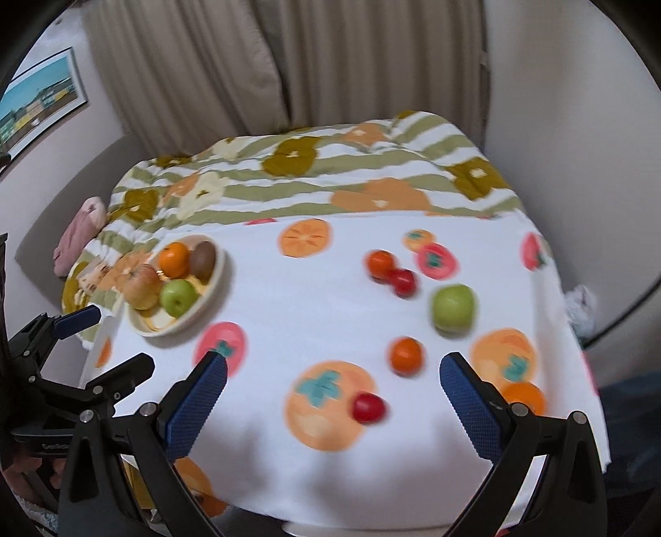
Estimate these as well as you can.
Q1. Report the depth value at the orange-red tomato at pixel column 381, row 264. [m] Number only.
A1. 0.296

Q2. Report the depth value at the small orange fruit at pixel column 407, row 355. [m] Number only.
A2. 0.224

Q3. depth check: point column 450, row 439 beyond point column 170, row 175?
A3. no

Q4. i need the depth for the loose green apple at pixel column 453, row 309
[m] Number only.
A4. 0.229

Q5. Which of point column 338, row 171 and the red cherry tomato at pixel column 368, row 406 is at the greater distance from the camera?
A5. point column 338, row 171

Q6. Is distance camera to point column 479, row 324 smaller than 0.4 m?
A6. yes

